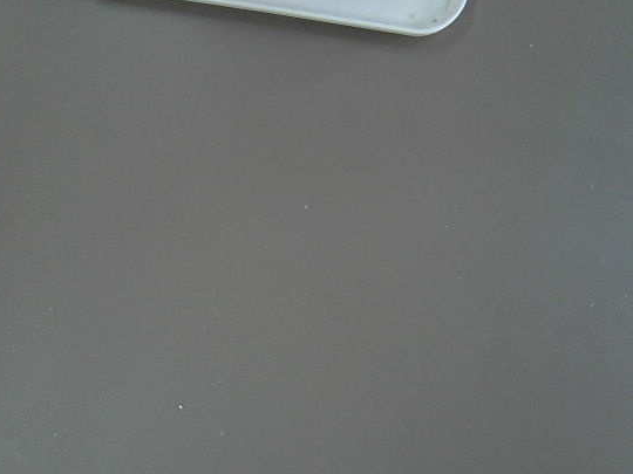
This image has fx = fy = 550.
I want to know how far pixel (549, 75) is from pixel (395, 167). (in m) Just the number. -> 0.130
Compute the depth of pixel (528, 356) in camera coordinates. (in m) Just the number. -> 0.404
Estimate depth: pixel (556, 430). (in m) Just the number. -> 0.404
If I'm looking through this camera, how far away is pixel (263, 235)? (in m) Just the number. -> 0.411
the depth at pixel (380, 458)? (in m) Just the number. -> 0.408
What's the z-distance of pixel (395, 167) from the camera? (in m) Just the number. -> 0.408
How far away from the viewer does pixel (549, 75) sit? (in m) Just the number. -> 0.404
